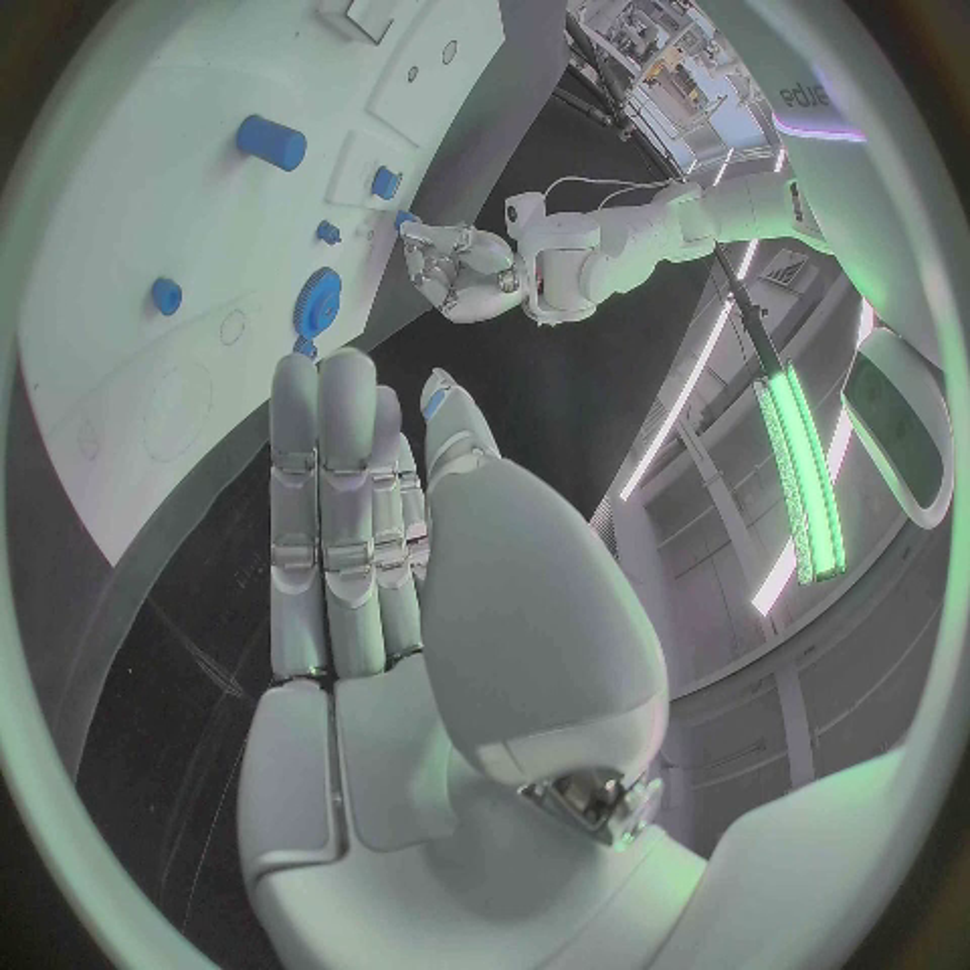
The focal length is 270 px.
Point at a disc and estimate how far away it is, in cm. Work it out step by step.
Location: (318, 304)
Edge pixels: (301, 337), (334, 272)
Apparent size = sqrt((334 - 301)**2 + (337 - 272)**2) = 73 px
Real size ~ 6.0 cm
Depth = focal length * real size / apparent size = 270 * 6.0 / 73 = 22.2 cm
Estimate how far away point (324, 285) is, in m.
0.21
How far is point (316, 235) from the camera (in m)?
0.17
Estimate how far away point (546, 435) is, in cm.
124.2
